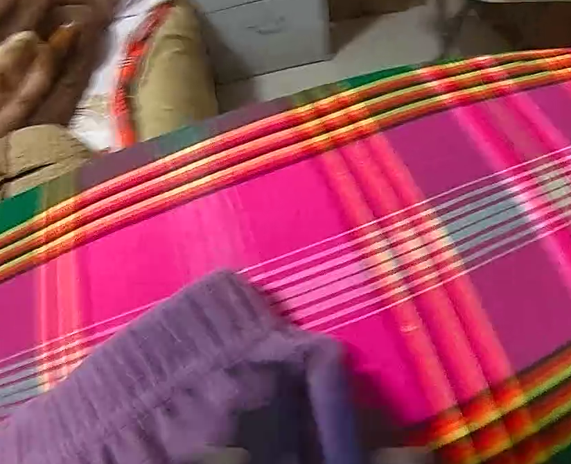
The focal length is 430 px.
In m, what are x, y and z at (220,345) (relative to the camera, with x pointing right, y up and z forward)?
(-0.021, -0.035, 0.129)

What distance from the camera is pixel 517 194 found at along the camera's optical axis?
0.491 feet

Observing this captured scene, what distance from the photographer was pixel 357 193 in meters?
0.16

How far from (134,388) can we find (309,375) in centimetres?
5.8

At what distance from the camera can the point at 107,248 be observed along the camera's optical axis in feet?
0.55

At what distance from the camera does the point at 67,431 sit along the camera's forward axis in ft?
0.40

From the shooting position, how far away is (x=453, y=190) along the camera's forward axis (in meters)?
0.15

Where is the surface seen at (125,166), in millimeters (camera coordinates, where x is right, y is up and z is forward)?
(-76, 32, 191)

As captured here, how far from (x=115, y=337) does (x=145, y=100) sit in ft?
2.18

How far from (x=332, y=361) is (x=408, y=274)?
0.04 meters

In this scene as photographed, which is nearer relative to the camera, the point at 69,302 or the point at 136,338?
the point at 136,338

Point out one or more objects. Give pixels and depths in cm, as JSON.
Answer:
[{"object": "plaid sheet", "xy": [454, 262], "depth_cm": 14.0}, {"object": "purple garment", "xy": [38, 435], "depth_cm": 12.3}]

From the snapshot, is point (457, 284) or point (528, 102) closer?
point (457, 284)

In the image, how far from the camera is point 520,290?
13.0 cm

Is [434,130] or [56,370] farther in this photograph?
[434,130]

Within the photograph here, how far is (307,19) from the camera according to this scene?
3.856 ft

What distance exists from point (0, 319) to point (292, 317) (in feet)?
0.44

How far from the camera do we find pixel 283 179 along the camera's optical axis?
0.556ft
